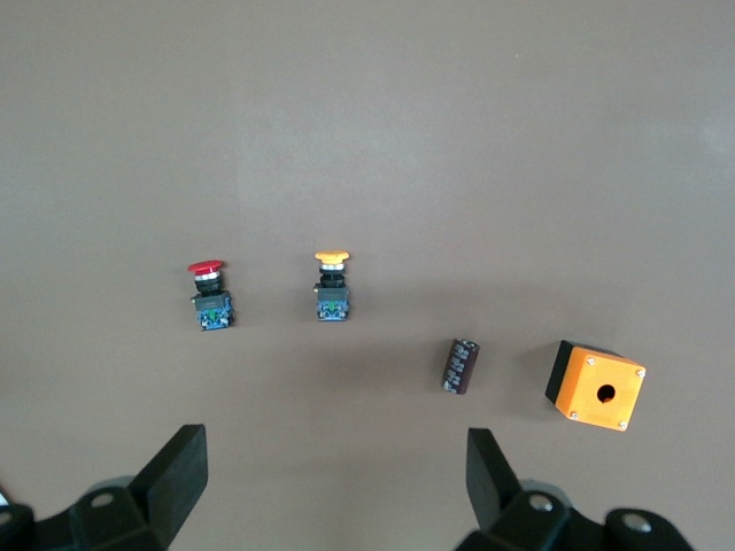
Prompt: i need the depth for point (381, 201)
(Unit: inches) Number only.
Response: 20.4

Prompt: What is the distance between the camera and point (312, 188) in inches? Number only.
Response: 20.3

Prompt: Does point (140, 486) lie farther from the camera than point (381, 292)?
Response: Nope.

Prompt: Tell me the distance from the camera to point (66, 297). (Unit: inches) Number only.
Response: 20.9

Prompt: depth from camera for point (244, 204)
(Unit: inches) Number only.
Response: 20.4

